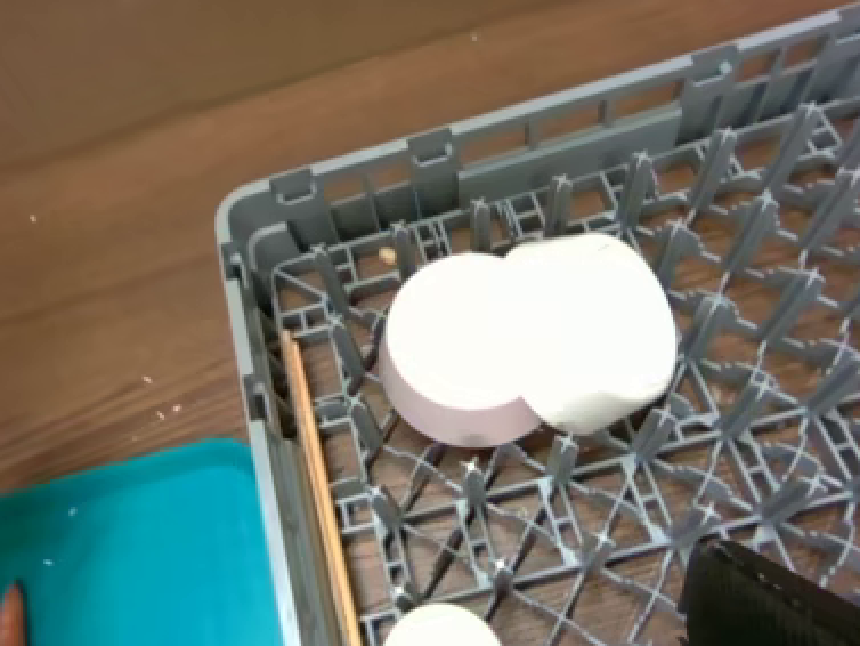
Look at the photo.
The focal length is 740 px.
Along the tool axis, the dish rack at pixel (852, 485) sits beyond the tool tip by 10.4 in.
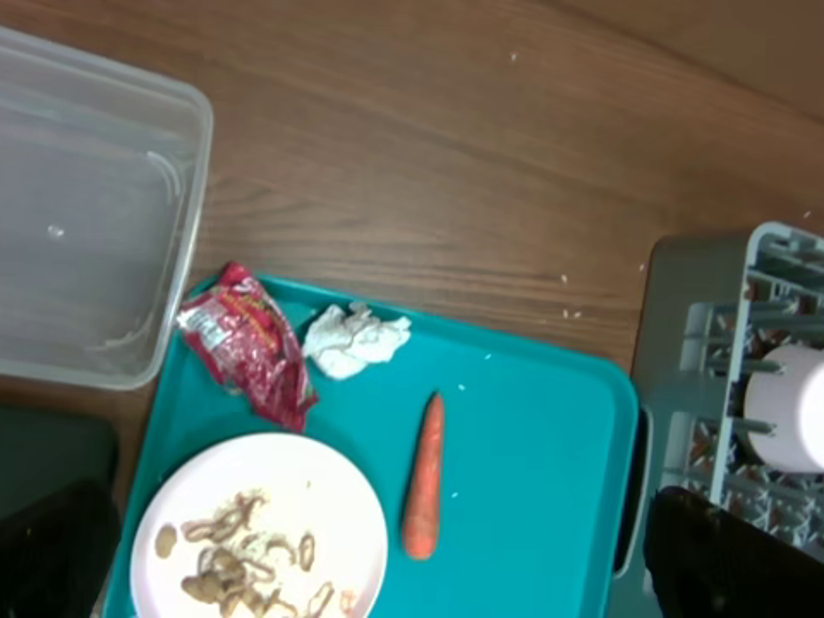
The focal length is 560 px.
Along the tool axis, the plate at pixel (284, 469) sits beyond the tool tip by 10.2 in.
